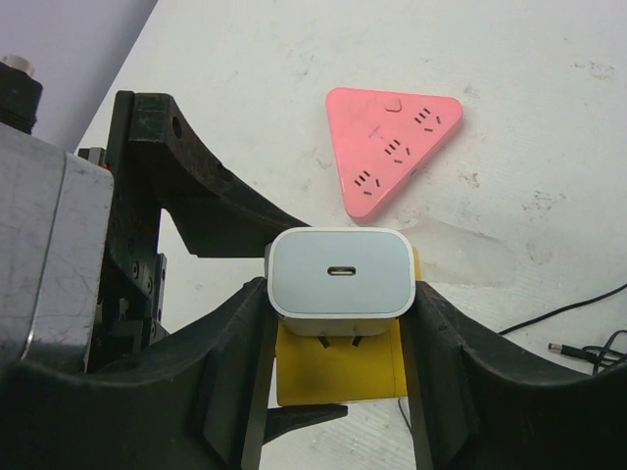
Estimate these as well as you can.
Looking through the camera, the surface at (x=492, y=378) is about 59 millimeters away.
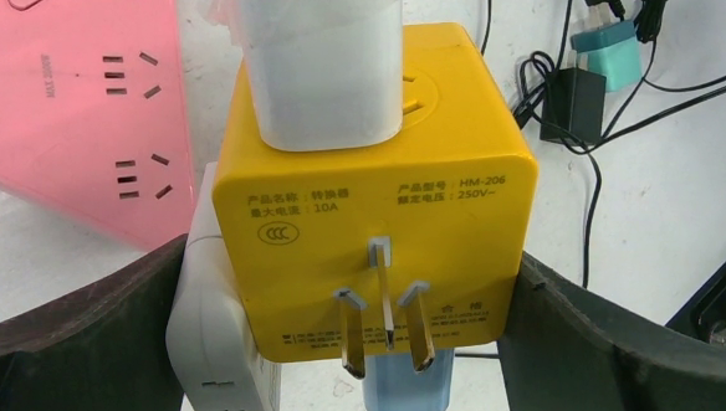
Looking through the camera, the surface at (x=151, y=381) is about 113 millimeters away.
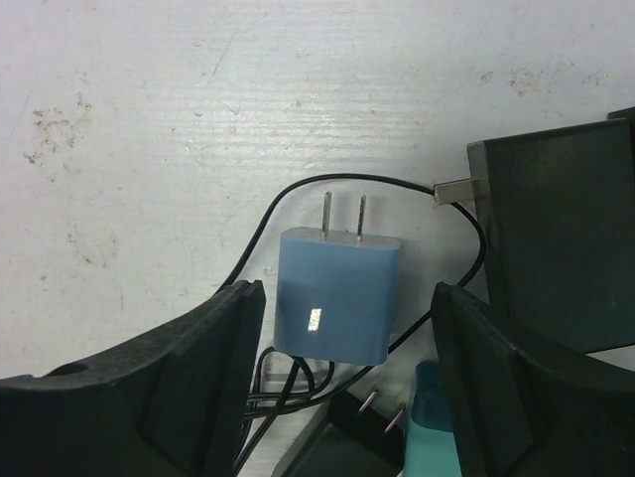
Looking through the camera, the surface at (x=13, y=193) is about 194 millimeters away.
